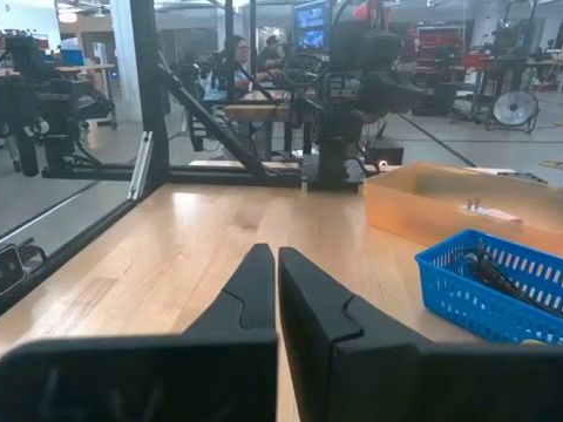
distance from camera to the spot at pixel (548, 101) in centimetres? Round it. Number only. 456
For this image, determine the depth of the spot at pixel (333, 99). Give it in centimetres. Round it. Number only. 57
Is the spot at pixel (70, 29) out past 630 centimetres from the camera? (Y/N) N
From where this photo was taken, how far away is the spot at pixel (262, 312) in centimetres? Round it. Number only. 7
